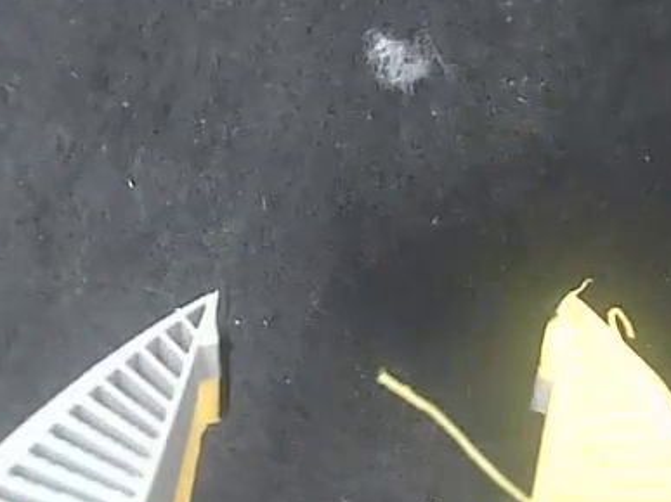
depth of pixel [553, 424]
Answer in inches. 3.9 in
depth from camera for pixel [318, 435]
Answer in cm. 16.6 cm
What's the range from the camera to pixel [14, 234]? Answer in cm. 16.0 cm
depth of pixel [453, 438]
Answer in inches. 6.5 in
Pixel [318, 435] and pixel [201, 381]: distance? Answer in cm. 5.7 cm
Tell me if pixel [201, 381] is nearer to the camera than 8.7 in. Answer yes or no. yes
